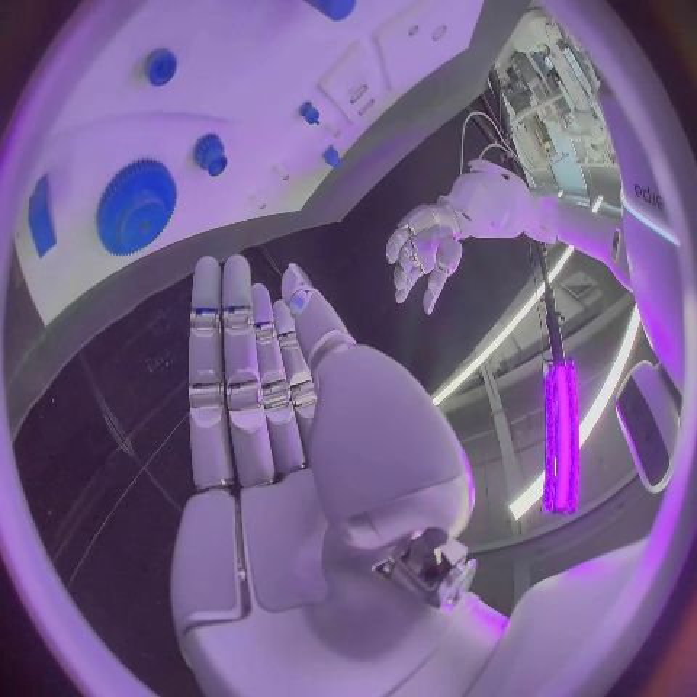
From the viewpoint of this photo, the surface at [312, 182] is 24.8 cm away.
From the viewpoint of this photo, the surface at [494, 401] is 214.3 cm away.
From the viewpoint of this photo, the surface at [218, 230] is 16.7 cm away.
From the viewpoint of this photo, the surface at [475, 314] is 111.4 cm away.
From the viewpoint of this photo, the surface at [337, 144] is 19.8 cm away.
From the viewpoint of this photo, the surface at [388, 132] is 25.8 cm away.
